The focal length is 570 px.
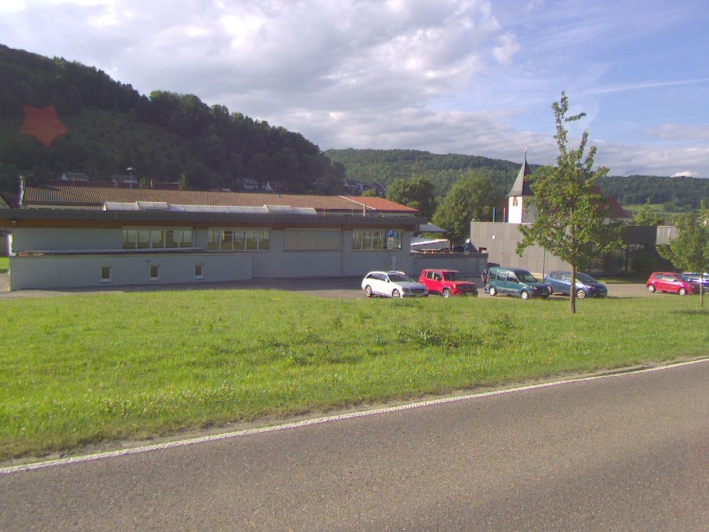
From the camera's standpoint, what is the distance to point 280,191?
226 ft

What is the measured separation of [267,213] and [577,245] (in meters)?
25.8

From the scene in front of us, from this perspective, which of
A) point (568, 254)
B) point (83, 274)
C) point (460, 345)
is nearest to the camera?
point (460, 345)

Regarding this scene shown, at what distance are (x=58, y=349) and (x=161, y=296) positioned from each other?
1410cm

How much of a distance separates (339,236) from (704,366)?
38.9 m

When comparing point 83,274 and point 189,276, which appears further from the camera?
point 189,276

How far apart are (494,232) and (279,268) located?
30035 millimetres

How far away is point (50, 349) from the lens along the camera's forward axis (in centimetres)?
1024

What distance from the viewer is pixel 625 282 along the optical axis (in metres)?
48.4

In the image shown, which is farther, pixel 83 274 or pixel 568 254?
pixel 83 274

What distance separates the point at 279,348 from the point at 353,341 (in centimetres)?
154

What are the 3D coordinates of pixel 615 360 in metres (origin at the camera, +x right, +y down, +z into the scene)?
(3.67, 1.29, 8.56)

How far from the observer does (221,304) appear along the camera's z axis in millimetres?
20007

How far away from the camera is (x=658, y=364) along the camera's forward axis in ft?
26.4

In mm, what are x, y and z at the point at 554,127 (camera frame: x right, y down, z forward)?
(6744, -4531, 20144)

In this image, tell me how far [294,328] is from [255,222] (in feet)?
101

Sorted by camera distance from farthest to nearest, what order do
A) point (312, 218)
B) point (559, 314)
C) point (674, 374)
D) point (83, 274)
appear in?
1. point (312, 218)
2. point (83, 274)
3. point (559, 314)
4. point (674, 374)

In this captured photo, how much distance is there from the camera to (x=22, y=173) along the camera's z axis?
183 ft

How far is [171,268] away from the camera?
37.9 meters

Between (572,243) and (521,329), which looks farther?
(572,243)

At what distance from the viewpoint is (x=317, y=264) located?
4567cm

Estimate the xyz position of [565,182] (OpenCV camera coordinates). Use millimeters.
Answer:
(7091, -2724, 20153)

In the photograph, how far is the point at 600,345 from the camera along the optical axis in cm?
983
